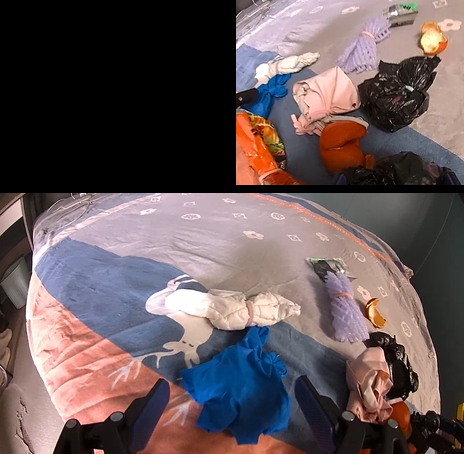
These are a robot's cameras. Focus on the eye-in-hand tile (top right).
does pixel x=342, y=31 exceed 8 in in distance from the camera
Yes
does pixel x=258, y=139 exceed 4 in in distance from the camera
Yes
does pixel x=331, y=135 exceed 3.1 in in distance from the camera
Yes
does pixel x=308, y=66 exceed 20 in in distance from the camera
No
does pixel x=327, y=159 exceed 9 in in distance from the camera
No
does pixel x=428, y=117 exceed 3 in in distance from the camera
Yes
